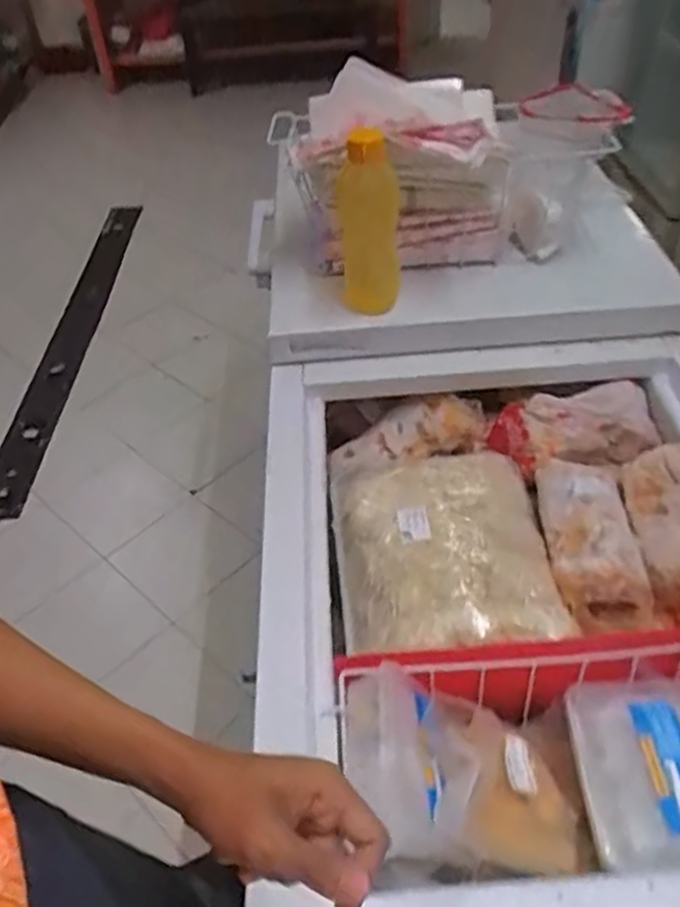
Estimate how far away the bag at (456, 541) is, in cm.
99.4
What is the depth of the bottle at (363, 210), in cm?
108.3
